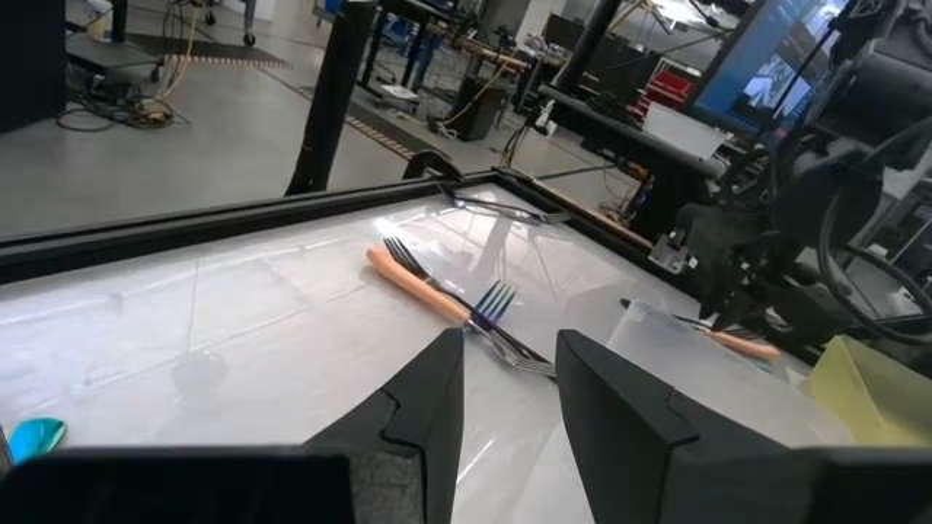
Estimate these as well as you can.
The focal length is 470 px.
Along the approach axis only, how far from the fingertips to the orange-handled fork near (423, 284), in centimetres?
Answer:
Roughly 28.7 centimetres ahead of the tips.
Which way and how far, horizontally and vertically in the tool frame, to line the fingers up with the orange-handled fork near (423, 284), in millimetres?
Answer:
Go 53 millimetres to the left and 100 millimetres down.
